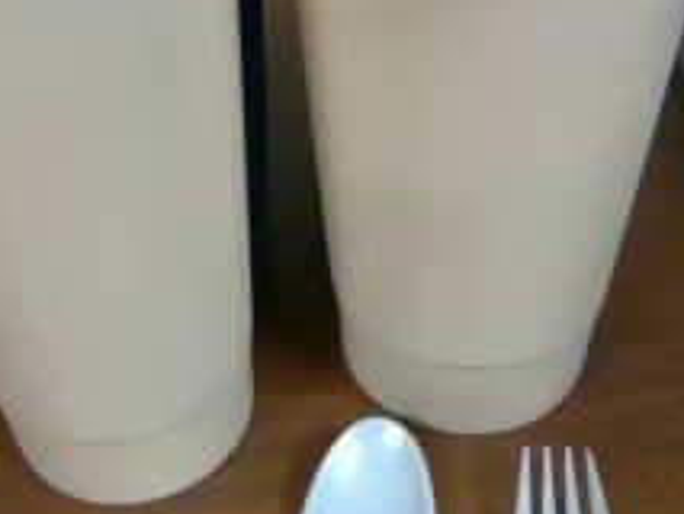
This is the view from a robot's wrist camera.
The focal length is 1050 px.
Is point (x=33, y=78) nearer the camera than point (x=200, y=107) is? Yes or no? Yes
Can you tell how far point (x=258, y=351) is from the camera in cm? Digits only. 31.5
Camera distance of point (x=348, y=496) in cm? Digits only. 26.6
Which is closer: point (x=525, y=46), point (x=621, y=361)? point (x=525, y=46)
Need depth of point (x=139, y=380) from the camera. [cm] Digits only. 24.1
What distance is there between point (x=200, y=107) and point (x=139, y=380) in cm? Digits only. 7.3
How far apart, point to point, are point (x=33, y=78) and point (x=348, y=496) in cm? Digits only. 14.0
